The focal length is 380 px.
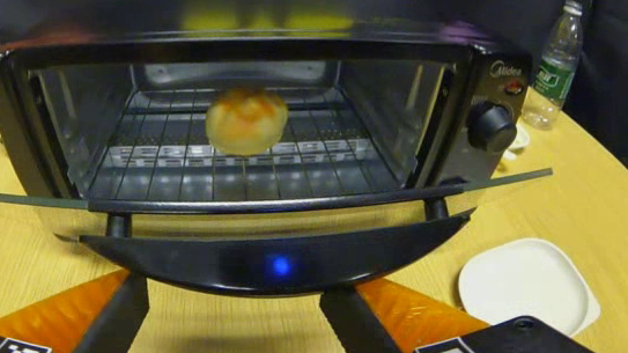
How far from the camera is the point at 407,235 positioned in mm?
140

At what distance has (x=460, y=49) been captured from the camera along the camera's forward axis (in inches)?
7.09

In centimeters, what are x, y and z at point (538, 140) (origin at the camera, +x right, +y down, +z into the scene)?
(32.3, -4.0, 45.7)

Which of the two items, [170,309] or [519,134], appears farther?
[519,134]

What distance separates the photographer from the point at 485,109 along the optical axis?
206 millimetres

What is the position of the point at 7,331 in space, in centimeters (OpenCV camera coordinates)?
(-8.7, 6.1, 7.5)

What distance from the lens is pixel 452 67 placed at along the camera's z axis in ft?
0.618

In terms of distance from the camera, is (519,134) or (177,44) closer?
(177,44)

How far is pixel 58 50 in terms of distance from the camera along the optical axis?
5.25 inches

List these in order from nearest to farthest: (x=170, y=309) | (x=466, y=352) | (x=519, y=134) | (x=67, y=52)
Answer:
1. (x=466, y=352)
2. (x=67, y=52)
3. (x=170, y=309)
4. (x=519, y=134)

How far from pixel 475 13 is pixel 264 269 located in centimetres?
76.1

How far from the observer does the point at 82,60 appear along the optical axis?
0.140m

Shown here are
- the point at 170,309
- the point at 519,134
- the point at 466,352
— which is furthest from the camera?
the point at 519,134

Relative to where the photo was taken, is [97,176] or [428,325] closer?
[428,325]

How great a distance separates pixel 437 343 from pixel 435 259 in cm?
21.4

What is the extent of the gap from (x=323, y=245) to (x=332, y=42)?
0.102 meters

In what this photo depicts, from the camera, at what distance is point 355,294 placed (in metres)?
0.133

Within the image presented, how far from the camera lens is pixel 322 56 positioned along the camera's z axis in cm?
16.3

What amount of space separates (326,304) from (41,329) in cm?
10.4

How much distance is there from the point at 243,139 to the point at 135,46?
13.7 cm

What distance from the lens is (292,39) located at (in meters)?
0.156

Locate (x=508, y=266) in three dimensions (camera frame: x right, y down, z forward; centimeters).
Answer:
(17.0, 9.4, 28.1)

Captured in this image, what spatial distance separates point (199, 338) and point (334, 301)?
13.2 centimetres
